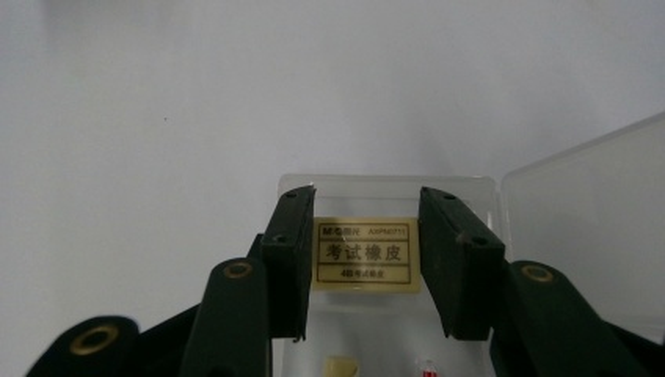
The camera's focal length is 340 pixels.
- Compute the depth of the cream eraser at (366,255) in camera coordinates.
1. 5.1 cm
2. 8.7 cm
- 2
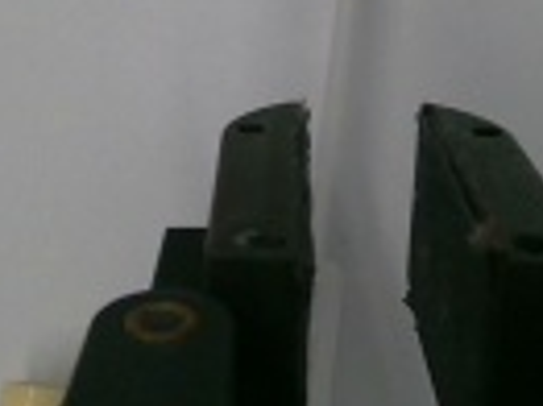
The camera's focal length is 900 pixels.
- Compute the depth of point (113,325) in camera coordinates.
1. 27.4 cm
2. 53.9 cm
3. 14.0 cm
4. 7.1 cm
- 4
